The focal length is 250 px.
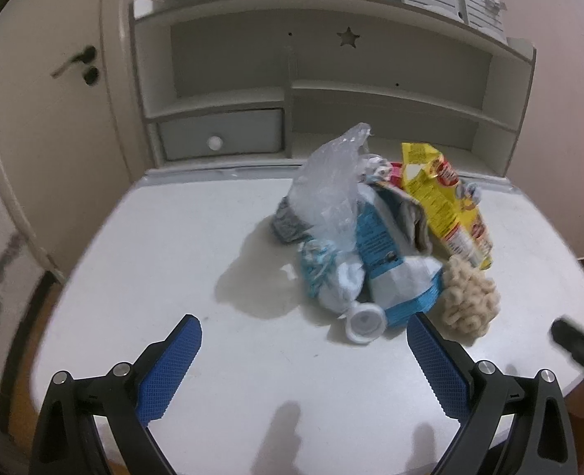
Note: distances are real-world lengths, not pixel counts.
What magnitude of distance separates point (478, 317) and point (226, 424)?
212 millimetres

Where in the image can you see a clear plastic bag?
[334,191]

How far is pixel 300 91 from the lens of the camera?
0.34 m

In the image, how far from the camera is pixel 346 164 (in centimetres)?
14.9

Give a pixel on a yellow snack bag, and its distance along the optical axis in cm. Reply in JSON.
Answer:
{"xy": [445, 208], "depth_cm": 21.7}

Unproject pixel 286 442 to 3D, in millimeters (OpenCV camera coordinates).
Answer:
(-5, 135, 128)

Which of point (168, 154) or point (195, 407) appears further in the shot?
point (168, 154)

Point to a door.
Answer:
(49, 121)

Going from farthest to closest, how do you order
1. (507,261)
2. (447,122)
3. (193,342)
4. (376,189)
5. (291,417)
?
(447,122)
(507,261)
(376,189)
(291,417)
(193,342)

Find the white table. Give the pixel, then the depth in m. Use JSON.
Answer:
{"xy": [156, 274], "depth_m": 0.236}

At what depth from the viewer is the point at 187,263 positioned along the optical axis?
0.816 feet

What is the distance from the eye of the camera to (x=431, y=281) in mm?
176

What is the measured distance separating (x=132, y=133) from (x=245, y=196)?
478 millimetres

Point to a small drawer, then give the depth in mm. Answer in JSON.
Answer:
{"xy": [218, 138], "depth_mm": 402}

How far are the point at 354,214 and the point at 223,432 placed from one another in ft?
0.59

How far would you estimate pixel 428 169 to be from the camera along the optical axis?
0.21m

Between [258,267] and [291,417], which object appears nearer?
[291,417]

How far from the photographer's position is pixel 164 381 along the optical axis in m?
0.07

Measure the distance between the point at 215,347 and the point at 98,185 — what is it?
2.117 ft

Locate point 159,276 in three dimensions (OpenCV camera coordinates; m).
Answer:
(-0.137, 0.039, 0.235)

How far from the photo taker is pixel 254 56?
0.41 metres

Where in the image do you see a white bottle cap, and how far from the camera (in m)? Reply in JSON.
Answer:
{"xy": [365, 326], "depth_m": 0.180}

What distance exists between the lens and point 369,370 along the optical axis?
16.5cm
